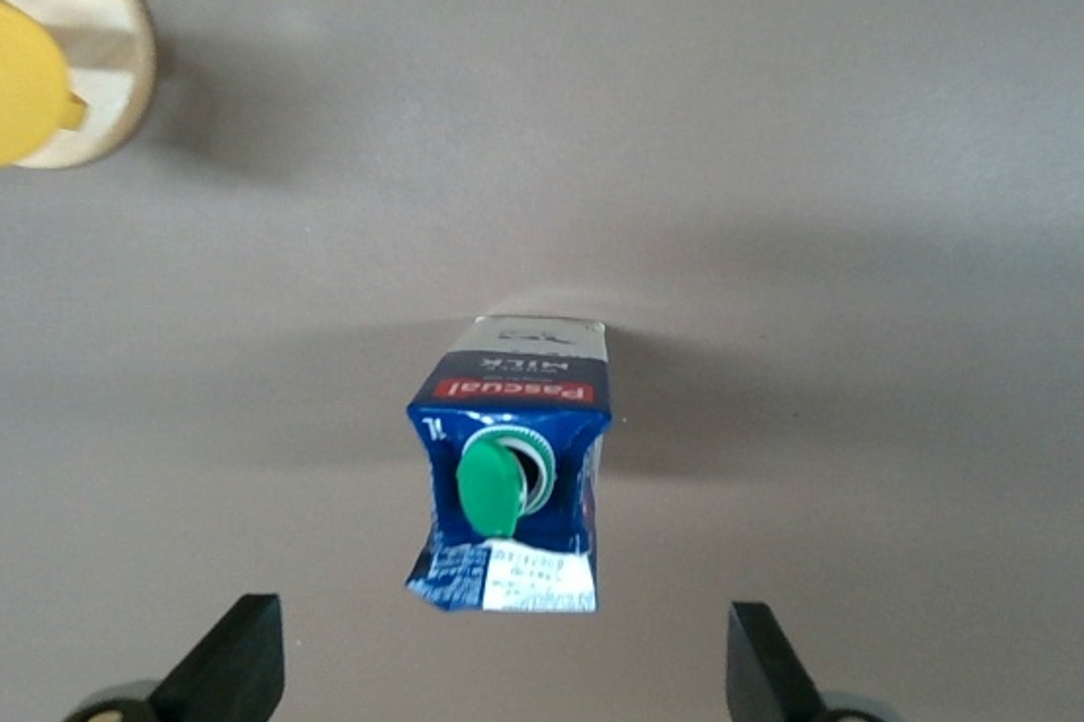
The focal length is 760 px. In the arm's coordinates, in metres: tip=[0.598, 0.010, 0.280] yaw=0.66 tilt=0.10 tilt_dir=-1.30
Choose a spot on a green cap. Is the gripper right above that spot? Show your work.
Green cap: at (490, 474)
Where the gripper would land: (533, 491)
Gap right in the image ≈ -0.013 m
Gap up in the image ≈ 0.010 m
Image right, in the arm's axes = (cos(yaw), sin(yaw)) = (cos(0.66), sin(0.66)) = (0.790, 0.613)
Image up, in the arm's axes = (-sin(yaw), cos(yaw)) = (-0.613, 0.790)
Move = gap right · image right + gap up · image up = -0.013 · (0.790, 0.613) + 0.010 · (-0.613, 0.790) = (-0.016, 0.000) m
New position = tip + move = (0.598, 0.010) + (-0.016, 0.000) = (0.582, 0.010) m
Distance to move = √((-0.016)² + 0.000²) = 0.016 m
Lined up (within 0.02 m)? 0.016 < 0.02, so yes
